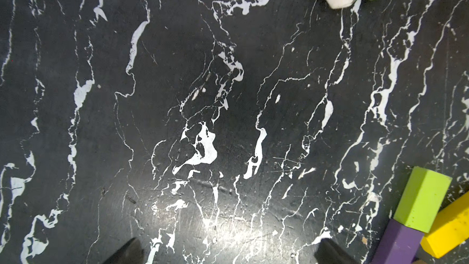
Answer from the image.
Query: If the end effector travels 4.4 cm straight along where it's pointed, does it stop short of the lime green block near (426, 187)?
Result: Yes
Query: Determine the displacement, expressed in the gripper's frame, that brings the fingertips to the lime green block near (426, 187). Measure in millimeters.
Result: right 201, down 31, forward 86
